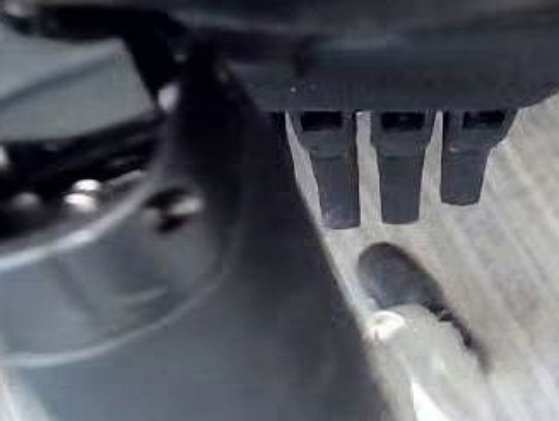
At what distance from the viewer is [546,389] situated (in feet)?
1.733

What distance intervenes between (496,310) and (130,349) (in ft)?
1.809

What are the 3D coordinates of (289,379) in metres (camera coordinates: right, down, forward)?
(0.002, 0.022, 0.073)

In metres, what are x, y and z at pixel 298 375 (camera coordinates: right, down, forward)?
(0.003, 0.022, 0.074)

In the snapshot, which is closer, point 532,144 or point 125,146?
point 125,146

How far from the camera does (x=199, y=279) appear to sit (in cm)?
5.9

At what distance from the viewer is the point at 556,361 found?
0.525 meters

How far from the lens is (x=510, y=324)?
0.537 meters

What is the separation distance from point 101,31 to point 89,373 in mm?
35

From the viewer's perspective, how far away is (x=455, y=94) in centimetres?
7.7

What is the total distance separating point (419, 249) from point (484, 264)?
73 millimetres

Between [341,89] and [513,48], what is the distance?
0.027 meters

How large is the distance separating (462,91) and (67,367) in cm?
6.1

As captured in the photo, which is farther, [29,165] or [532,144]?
[532,144]

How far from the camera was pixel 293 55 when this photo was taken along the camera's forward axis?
0.222 feet

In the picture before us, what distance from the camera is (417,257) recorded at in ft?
1.850

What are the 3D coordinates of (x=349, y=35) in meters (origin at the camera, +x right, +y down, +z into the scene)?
(0.008, -0.021, 0.059)

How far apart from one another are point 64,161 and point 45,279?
1.5 cm

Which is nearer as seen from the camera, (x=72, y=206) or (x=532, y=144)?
(x=72, y=206)

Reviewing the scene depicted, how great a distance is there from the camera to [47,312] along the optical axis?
0.179 feet

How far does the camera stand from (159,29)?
0.203 feet
